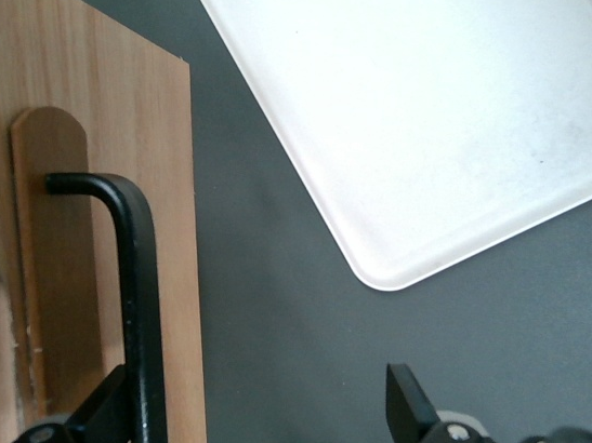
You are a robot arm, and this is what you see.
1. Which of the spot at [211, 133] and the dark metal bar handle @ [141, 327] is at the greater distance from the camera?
The spot at [211, 133] sits farther back.
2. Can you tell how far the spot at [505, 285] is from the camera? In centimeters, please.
Roughly 36.4 cm.
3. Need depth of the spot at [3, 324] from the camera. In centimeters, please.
12.2 cm or so.
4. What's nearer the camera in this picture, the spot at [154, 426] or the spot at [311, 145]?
The spot at [154, 426] is closest.
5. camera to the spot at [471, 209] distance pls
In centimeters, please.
About 36.2 cm.
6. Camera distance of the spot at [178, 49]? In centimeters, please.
The spot at [178, 49] sits about 41.2 cm away.
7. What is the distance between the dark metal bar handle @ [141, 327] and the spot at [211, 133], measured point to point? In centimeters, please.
~31.5 cm
